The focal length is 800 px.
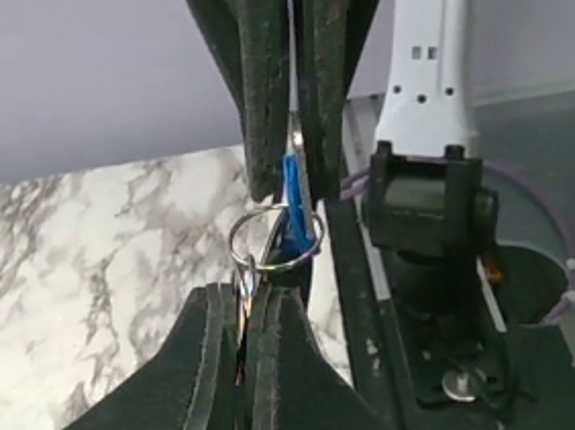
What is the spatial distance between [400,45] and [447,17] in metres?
0.034

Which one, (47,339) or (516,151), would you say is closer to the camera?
(47,339)

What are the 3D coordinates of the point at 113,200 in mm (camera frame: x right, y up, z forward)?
(-174, 14, 800)

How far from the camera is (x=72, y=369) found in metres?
0.631

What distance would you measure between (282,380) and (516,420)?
476 millimetres

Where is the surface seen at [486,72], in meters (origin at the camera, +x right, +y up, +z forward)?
(0.208, 0.150, 0.835)

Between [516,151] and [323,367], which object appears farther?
[516,151]

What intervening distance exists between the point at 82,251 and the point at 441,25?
1.334ft

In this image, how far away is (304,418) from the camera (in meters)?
0.086

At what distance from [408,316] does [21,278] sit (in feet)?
1.172

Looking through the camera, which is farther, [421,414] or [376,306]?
[376,306]

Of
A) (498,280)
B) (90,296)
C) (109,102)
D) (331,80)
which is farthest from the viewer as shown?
(109,102)

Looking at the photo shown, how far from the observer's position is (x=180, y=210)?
77.1 centimetres

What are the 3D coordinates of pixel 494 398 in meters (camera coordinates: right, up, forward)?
(0.140, -0.124, 0.542)

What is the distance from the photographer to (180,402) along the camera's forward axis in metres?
0.091

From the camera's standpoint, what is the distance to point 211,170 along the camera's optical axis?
816 mm

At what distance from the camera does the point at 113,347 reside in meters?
0.645

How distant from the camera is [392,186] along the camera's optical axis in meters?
0.522

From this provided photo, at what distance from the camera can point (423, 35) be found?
508mm

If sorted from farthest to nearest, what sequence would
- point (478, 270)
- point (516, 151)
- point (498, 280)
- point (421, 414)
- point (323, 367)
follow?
1. point (516, 151)
2. point (498, 280)
3. point (478, 270)
4. point (421, 414)
5. point (323, 367)

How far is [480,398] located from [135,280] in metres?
0.315

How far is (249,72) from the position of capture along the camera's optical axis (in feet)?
0.560

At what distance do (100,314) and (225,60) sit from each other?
0.504 metres
